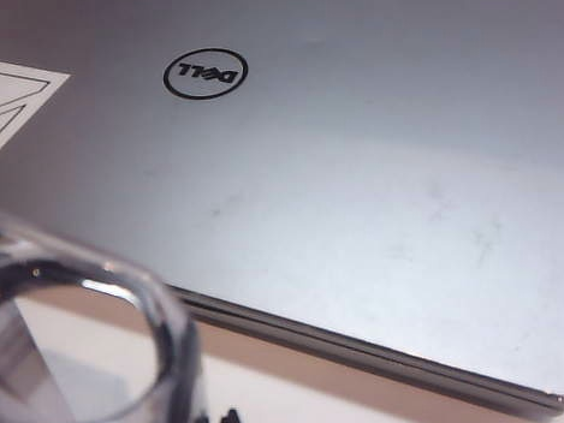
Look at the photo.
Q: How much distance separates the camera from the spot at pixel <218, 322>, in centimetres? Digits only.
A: 18.8
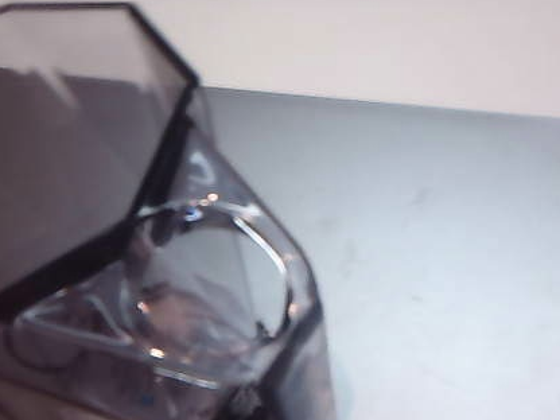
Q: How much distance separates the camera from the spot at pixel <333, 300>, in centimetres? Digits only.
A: 19.3
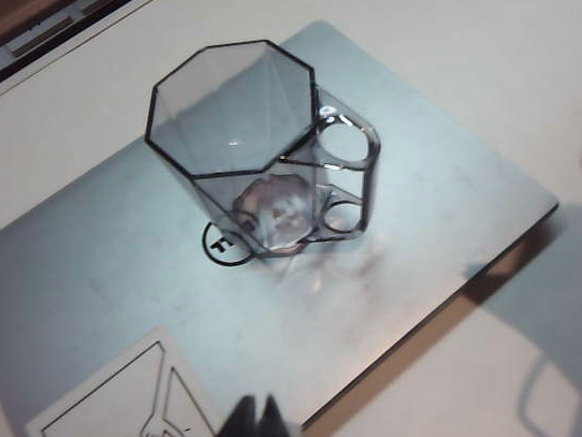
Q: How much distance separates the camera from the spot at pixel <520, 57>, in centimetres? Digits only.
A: 36.0
